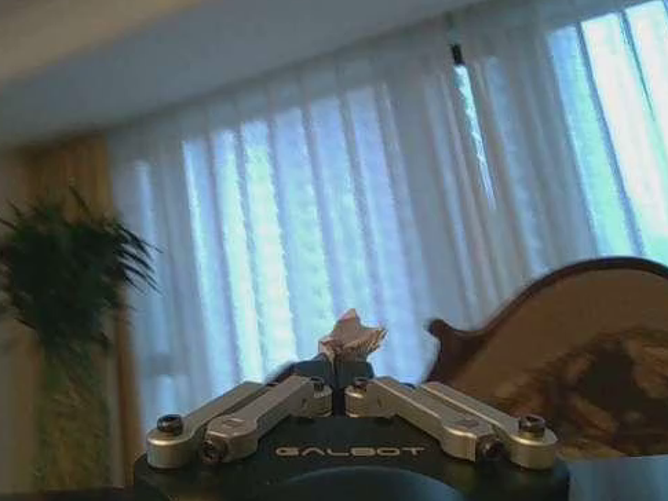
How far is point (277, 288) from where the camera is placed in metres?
2.628

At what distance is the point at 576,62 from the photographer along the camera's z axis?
236.9 centimetres

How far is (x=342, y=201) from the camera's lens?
2.584 metres

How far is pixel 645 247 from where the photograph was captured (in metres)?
2.194

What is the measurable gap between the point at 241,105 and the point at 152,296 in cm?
112.8

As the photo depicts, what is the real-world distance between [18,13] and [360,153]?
5.140 feet

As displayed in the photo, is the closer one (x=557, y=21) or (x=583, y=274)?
(x=583, y=274)

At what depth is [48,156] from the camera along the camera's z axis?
116.71 inches

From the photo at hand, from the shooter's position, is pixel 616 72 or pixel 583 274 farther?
pixel 616 72

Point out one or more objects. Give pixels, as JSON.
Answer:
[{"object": "small wrinkly white paper wad", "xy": [350, 333]}]

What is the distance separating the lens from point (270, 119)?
274.2 cm

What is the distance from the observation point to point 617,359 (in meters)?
1.398

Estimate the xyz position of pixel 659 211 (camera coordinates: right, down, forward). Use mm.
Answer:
(1295, -158, 2202)

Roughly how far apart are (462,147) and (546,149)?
353 millimetres

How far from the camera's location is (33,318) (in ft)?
6.696

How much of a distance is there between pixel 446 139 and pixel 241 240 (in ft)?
3.637

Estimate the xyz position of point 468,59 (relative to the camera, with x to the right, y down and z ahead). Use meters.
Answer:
(0.623, -0.885, 2.511)

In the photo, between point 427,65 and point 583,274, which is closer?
point 583,274
